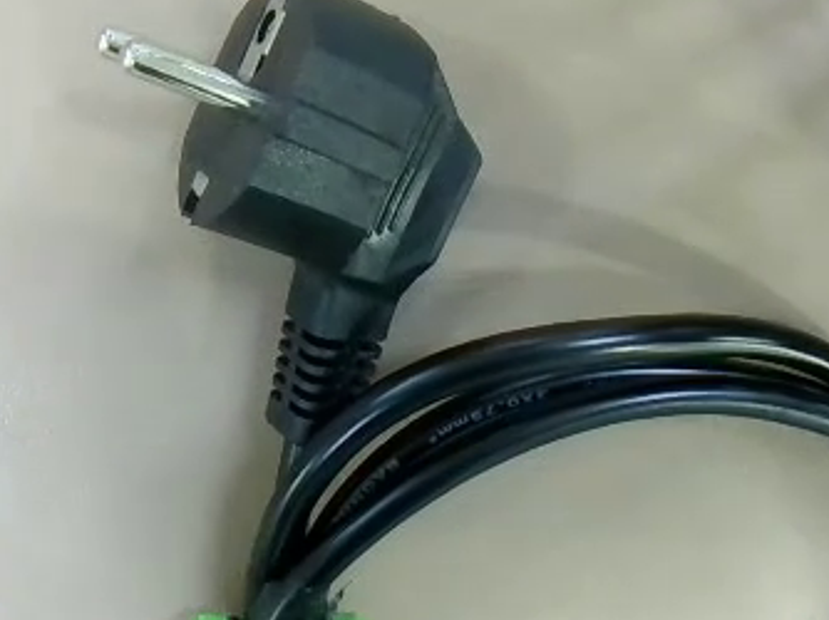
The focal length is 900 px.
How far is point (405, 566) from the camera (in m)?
0.163
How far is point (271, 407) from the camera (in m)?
0.143
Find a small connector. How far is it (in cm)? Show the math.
Location: (326, 155)
Endpoints: (219, 231), (461, 121)
Apparent span = √((461 − 219)² + (231 − 121)²) = 266 px
Actual span ≈ 3.5 cm
Distance from the camera = focal length × actual span ÷ apparent span = 900 × 3.5 ÷ 266 = 11.8 cm
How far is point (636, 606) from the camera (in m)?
0.167
